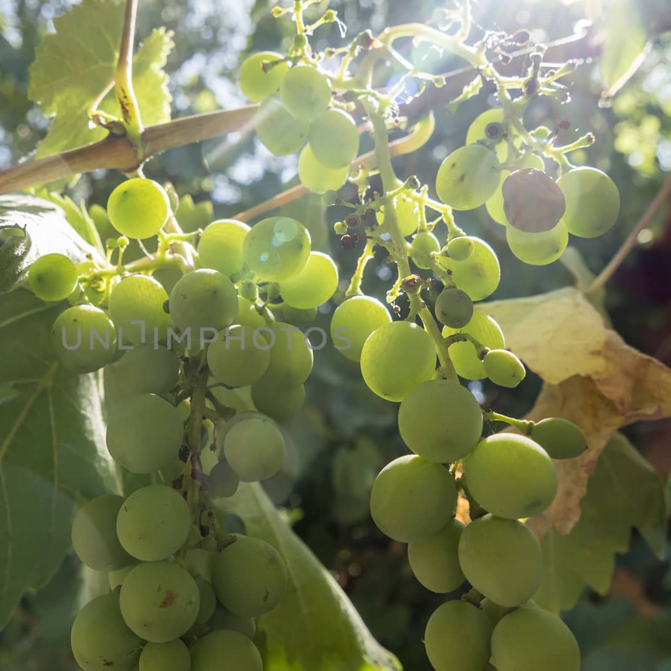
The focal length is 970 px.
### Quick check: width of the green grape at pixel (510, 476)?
1.6 cm.

